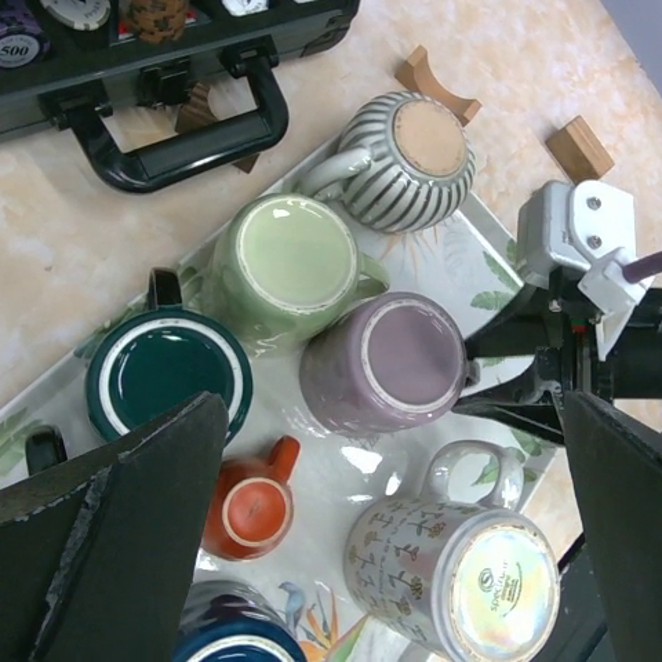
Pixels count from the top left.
Cropping away the upper part of the picture bit by bit, which of the purple mug @ column 384, row 362 or the blue mug @ column 233, row 630 is the last to remain?
Options: the blue mug | the purple mug
the blue mug
Would a person facing the camera see the purple mug @ column 384, row 362 to the right of the dark green mug @ column 168, row 357?
Options: no | yes
no
Scanning the photo from top to bottom, do you reach the blue mug @ column 233, row 630 after the purple mug @ column 384, row 362?
Options: yes | no
yes
Sweeping across the picture rightward, which of the dark green mug @ column 168, row 357 or the purple mug @ column 384, row 362 gets touched last?
Options: the purple mug | the dark green mug
the purple mug
